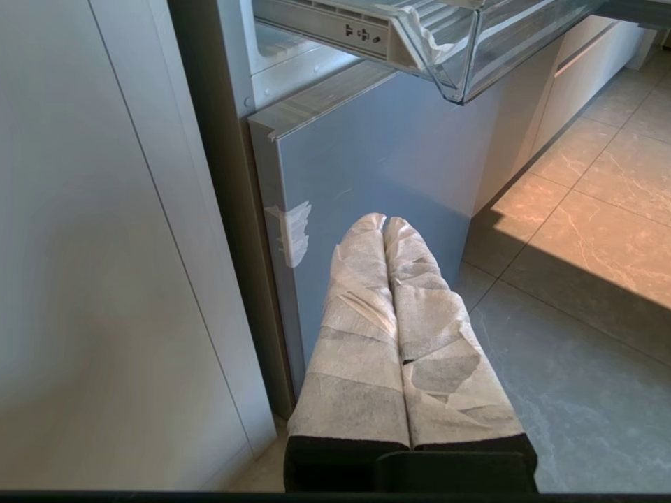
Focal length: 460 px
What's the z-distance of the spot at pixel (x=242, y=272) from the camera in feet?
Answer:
2.3ft
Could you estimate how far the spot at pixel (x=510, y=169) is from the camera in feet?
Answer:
4.9ft
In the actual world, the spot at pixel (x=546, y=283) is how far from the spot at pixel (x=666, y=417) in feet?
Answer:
1.5ft
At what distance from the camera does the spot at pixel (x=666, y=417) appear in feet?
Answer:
3.5ft
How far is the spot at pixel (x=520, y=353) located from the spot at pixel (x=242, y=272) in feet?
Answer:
2.7ft
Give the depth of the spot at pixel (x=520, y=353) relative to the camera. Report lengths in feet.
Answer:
3.9ft
